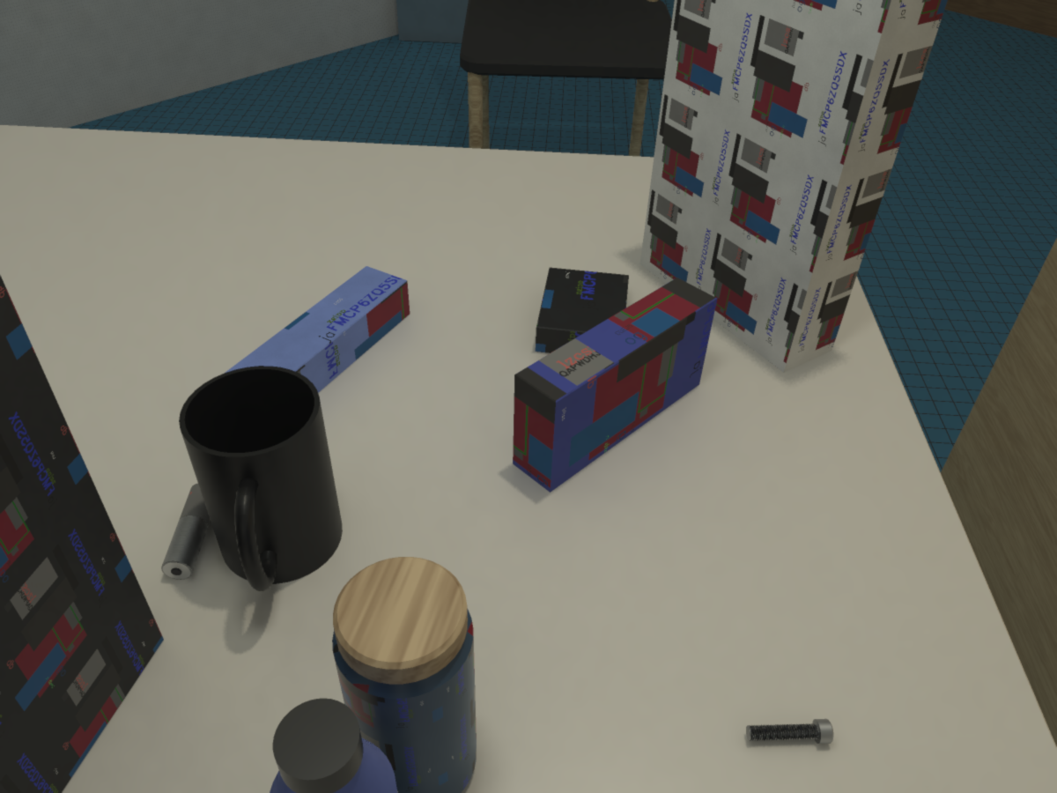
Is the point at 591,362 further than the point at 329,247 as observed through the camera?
No

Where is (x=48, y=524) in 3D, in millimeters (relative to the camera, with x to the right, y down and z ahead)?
(-215, 58, 384)

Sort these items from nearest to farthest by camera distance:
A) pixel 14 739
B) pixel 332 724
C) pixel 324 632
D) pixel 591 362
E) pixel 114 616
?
pixel 332 724 < pixel 14 739 < pixel 114 616 < pixel 324 632 < pixel 591 362

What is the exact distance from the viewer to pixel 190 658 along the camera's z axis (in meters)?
0.488

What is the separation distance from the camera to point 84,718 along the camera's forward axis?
436 millimetres

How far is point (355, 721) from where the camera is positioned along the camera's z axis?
30.6 centimetres

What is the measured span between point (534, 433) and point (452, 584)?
21.4 centimetres

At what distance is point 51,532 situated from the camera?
387 mm

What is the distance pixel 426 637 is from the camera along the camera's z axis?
347mm

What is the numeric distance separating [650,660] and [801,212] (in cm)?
33.8

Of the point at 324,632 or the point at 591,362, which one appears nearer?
the point at 324,632

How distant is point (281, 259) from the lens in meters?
0.804

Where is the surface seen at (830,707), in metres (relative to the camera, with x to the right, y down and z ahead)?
(0.168, 0.173, 0.476)

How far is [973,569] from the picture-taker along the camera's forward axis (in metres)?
0.551

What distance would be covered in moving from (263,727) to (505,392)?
30.4 cm

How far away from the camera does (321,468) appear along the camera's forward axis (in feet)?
1.641

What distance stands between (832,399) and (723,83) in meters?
0.257
